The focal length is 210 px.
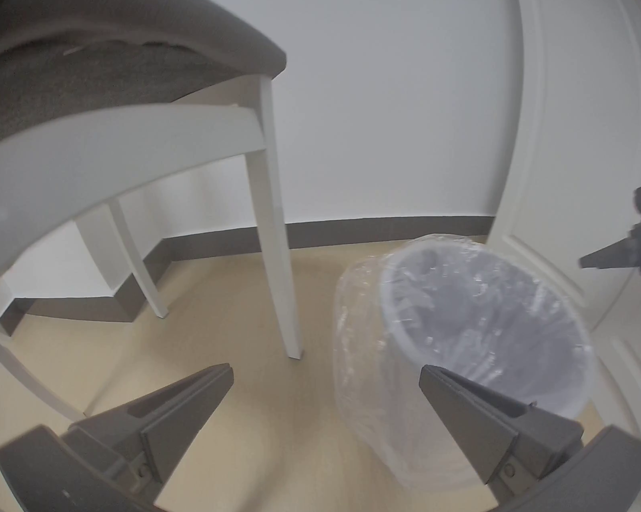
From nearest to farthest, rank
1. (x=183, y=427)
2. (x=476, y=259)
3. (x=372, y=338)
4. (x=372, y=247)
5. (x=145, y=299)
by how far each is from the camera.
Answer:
(x=183, y=427)
(x=372, y=338)
(x=476, y=259)
(x=145, y=299)
(x=372, y=247)

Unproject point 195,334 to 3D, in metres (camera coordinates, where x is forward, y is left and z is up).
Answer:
(0.408, 0.287, -0.175)

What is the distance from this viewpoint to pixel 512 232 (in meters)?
0.440

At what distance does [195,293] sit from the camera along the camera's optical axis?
524 millimetres

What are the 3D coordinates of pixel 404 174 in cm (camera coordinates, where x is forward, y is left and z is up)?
(61.5, -26.8, 26.5)

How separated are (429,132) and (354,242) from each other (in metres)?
0.441

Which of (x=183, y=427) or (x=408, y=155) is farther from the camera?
(x=408, y=155)

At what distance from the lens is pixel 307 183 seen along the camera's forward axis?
0.598 metres

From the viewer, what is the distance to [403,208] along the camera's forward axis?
0.680 metres

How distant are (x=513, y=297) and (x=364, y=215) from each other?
524 mm

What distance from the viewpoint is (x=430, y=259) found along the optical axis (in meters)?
0.230

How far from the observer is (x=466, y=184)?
0.654m

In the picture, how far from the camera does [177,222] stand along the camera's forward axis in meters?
0.596

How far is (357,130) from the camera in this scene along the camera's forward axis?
531mm

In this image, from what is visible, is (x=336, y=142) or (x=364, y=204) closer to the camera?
(x=336, y=142)

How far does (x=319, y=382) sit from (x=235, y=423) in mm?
158

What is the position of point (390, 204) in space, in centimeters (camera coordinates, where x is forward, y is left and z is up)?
(66.9, -23.4, 17.4)

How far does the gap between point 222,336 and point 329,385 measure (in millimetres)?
253

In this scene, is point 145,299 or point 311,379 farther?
point 145,299

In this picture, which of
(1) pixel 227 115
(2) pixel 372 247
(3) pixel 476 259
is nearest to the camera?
(1) pixel 227 115

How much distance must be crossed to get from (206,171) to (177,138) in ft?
1.798

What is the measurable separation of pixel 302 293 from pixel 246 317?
151mm

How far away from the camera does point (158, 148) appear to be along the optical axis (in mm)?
76
